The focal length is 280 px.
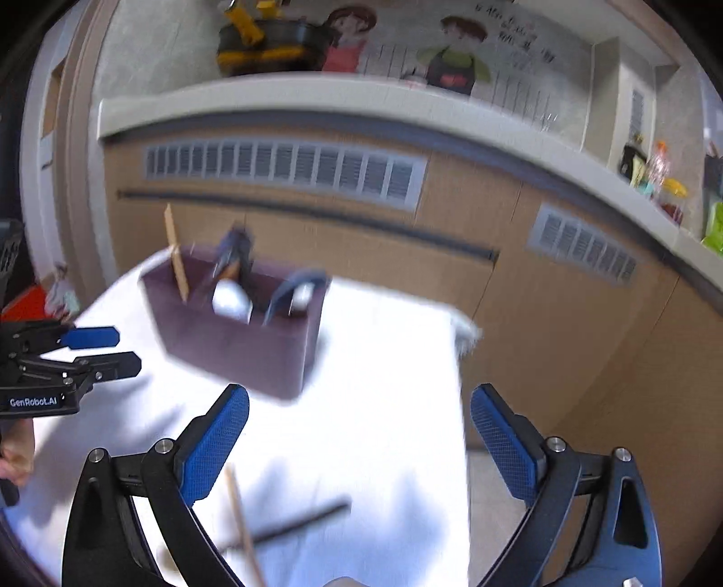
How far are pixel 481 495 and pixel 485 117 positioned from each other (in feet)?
3.00

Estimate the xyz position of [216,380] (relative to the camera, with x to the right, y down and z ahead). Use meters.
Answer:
(-0.153, 0.079, 0.262)

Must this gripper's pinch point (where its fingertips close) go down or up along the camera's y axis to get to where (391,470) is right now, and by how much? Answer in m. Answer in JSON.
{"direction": "down", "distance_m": 0.110}

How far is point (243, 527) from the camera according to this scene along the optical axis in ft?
0.49

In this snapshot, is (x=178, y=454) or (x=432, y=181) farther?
(x=432, y=181)

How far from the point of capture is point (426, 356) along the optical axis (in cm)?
35.4

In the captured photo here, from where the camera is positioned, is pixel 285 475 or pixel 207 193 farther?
pixel 207 193

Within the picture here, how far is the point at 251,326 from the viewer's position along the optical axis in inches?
8.11

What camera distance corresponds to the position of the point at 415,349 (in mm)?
364

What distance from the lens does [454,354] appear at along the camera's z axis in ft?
1.20

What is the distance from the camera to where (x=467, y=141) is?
1.080ft

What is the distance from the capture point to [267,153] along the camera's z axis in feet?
1.27

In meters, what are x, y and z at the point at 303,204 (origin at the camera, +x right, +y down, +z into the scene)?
(-0.092, -0.167, 0.426)

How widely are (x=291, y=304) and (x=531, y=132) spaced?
390 millimetres

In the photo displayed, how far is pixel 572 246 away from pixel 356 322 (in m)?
0.39

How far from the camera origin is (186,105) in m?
0.33

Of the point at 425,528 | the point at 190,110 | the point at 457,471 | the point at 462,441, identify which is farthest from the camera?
the point at 190,110

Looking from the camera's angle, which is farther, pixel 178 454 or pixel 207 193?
pixel 207 193

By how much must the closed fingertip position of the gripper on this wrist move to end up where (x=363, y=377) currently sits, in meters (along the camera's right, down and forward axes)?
(0.004, 0.044, 0.179)

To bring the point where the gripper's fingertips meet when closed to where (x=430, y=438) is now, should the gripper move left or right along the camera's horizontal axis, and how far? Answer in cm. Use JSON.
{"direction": "right", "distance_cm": 7.0}

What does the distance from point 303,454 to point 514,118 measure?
18.67 inches

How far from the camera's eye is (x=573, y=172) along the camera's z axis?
28.8 centimetres

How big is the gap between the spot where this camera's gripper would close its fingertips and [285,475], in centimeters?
14.1

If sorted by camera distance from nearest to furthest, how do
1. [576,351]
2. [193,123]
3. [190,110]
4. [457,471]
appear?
[457,471] < [190,110] < [193,123] < [576,351]

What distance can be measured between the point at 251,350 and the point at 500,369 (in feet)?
1.65

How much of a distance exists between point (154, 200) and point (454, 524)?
2.460ft

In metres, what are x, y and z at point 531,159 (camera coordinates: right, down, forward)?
(0.245, -0.211, 0.301)
